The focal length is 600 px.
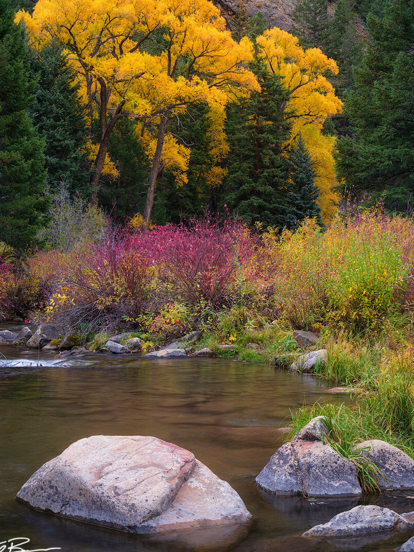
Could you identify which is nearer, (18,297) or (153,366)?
(153,366)

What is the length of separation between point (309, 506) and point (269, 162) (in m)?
33.4

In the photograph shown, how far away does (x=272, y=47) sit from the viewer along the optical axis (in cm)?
4209

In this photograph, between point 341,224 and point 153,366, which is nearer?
point 153,366

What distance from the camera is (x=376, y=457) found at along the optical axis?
201 inches

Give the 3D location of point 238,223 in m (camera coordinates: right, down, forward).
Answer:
(0.91, -1.52, 17.34)

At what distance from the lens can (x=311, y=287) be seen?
12.4 m

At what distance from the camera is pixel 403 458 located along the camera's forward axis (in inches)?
200

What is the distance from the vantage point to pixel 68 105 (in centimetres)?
3071

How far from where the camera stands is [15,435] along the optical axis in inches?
253

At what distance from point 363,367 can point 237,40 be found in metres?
53.1

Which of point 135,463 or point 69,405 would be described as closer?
point 135,463

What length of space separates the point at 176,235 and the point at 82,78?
26273mm

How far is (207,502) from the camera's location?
4.33 metres

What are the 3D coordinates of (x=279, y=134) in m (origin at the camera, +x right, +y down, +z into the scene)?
(4.58, -8.96, 37.79)

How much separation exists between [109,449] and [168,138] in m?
35.6

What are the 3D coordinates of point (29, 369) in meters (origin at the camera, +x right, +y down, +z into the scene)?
(-3.34, 1.76, 11.15)

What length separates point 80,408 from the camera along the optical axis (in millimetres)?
7799

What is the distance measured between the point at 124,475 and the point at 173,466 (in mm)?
382

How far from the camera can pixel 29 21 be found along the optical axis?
31.7 metres

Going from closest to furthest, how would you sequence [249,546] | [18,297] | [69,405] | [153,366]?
[249,546] → [69,405] → [153,366] → [18,297]

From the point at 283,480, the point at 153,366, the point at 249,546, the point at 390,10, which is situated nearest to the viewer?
the point at 249,546

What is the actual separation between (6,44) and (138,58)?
11455 mm
